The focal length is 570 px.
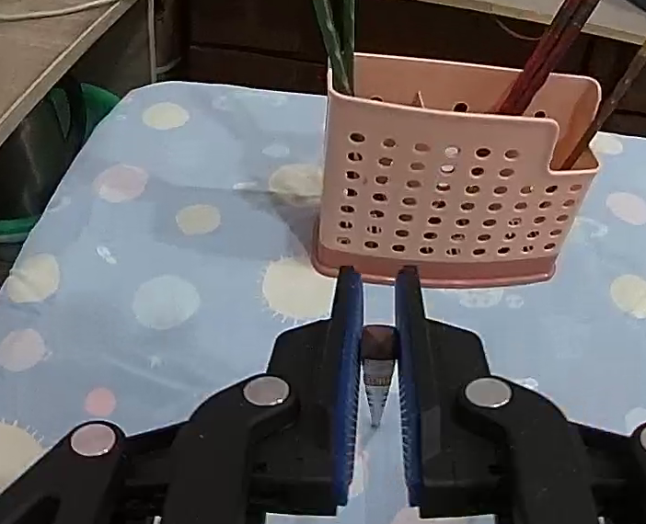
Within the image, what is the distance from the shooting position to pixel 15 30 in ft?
1.57

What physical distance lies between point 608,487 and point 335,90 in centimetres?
29.6

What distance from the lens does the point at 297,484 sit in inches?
3.00

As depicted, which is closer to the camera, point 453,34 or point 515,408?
point 515,408

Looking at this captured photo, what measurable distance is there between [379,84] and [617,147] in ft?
1.10

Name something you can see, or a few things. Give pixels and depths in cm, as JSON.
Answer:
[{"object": "light blue dotted cloth", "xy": [192, 255], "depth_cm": 40.3}, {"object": "brown chopstick", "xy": [376, 379], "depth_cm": 12.4}, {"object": "pink perforated utensil basket", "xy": [451, 182], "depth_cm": 33.8}]

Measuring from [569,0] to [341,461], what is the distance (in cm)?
34.3

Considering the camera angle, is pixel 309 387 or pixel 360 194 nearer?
pixel 309 387

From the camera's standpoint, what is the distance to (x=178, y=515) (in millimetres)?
64

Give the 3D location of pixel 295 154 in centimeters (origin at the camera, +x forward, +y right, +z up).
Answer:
(49.2, -2.4, 9.4)

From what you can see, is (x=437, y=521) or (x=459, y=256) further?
(x=459, y=256)

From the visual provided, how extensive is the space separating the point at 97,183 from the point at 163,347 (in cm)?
17.0

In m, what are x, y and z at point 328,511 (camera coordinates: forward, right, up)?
(0.079, 0.000, -0.038)

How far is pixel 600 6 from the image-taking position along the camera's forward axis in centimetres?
77.3

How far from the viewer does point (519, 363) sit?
36.0cm

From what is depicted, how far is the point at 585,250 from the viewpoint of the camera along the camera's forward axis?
1.425 ft

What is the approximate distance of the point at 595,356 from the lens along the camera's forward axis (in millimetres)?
364

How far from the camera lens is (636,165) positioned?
1.721 ft
